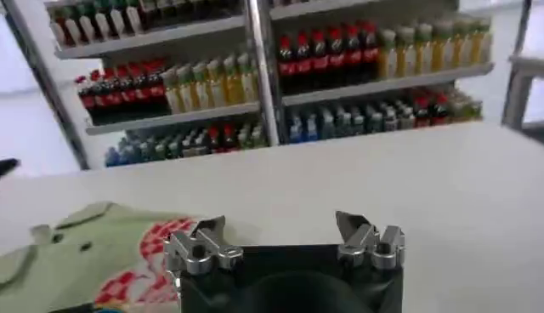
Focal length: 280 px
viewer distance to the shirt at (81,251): 38.6 centimetres
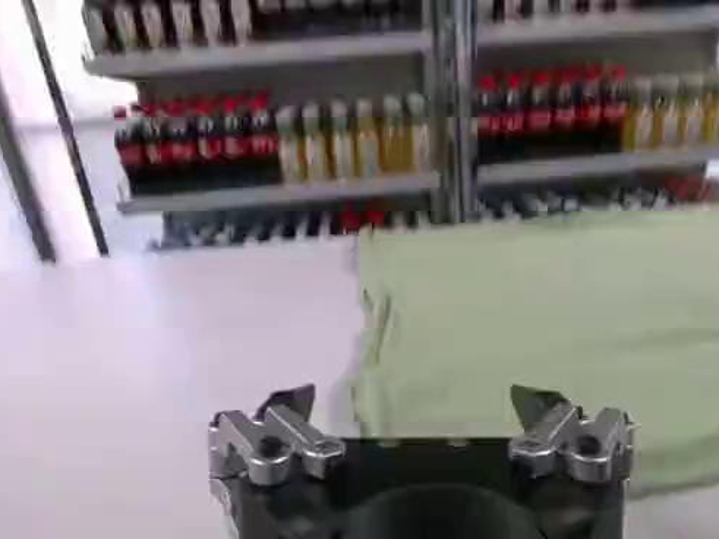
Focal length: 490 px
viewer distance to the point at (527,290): 40.9 centimetres
